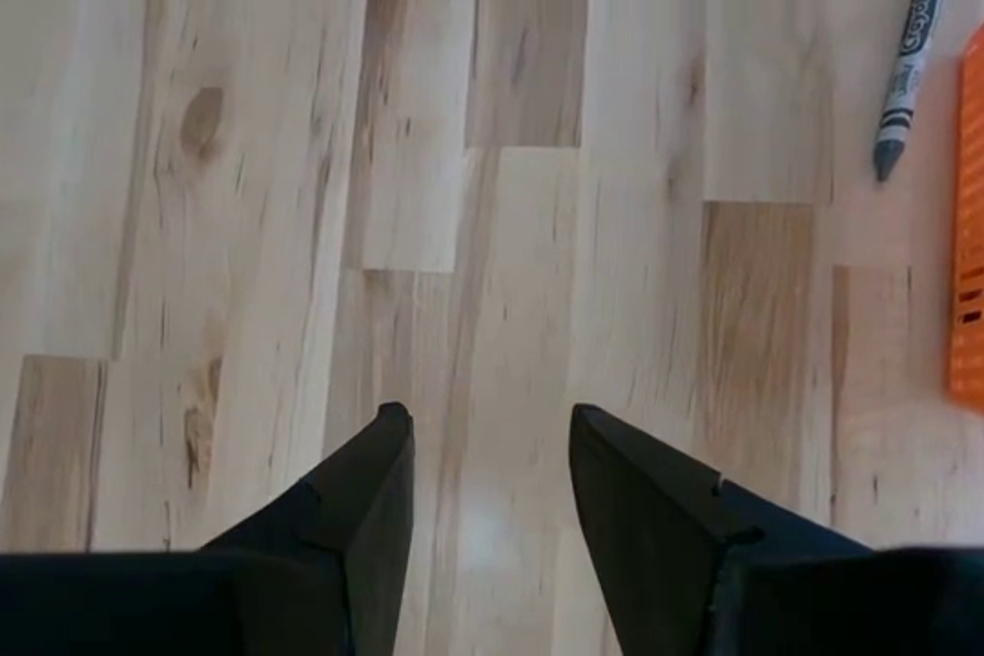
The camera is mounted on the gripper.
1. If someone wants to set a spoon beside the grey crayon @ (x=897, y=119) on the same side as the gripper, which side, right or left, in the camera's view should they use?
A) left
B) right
A)
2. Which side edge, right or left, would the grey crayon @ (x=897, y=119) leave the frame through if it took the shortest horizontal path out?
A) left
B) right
B)
